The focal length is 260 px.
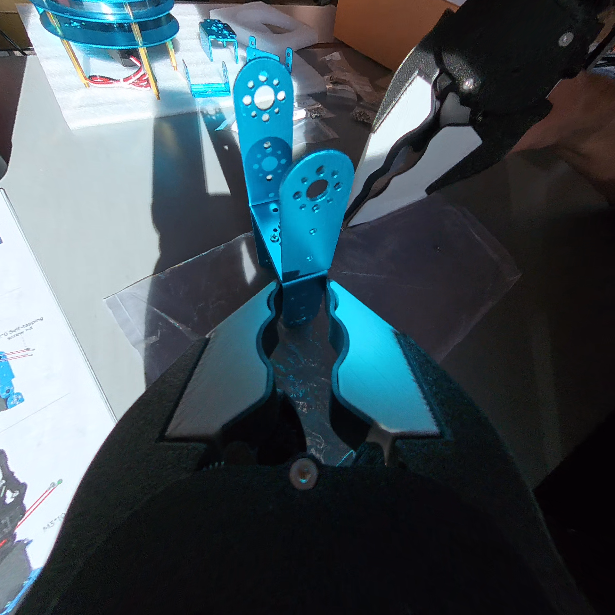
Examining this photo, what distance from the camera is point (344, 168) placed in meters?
0.086

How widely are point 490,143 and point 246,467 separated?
21.6cm

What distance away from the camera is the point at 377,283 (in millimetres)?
215

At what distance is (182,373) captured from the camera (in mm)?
79

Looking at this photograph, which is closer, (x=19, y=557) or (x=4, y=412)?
(x=19, y=557)

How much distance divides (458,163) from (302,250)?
138 millimetres

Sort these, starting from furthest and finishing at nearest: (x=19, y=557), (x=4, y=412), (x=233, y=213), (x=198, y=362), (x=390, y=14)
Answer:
1. (x=390, y=14)
2. (x=233, y=213)
3. (x=4, y=412)
4. (x=19, y=557)
5. (x=198, y=362)

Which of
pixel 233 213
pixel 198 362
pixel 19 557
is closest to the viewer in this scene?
pixel 198 362

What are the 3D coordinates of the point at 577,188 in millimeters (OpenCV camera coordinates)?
(341, -150, 326)

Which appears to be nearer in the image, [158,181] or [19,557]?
[19,557]

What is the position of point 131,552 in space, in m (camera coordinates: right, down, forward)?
(-0.028, 0.040, 0.042)

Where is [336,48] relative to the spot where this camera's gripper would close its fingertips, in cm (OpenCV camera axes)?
(4.8, -41.2, 27.2)

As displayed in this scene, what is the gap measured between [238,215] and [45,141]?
0.190 meters

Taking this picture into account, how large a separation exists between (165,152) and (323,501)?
12.22 inches

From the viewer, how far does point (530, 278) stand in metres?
0.242

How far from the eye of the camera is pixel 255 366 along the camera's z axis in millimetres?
80

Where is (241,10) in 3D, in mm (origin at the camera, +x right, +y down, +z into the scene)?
(-100, -452, 393)

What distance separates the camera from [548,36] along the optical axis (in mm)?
138

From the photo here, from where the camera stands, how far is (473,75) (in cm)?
15.5

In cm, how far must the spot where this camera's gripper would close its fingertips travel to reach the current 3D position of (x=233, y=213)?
12.1

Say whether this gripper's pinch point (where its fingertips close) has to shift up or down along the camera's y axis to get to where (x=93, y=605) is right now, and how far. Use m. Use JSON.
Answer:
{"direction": "down", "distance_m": 0.057}

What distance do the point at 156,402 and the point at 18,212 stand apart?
0.241m

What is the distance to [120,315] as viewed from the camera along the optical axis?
172 mm

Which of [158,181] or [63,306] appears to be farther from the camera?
[158,181]

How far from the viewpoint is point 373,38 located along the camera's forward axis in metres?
0.404

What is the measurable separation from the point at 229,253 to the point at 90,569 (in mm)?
190

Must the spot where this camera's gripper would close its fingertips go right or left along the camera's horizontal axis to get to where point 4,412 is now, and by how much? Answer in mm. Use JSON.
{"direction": "left", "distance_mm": 163}
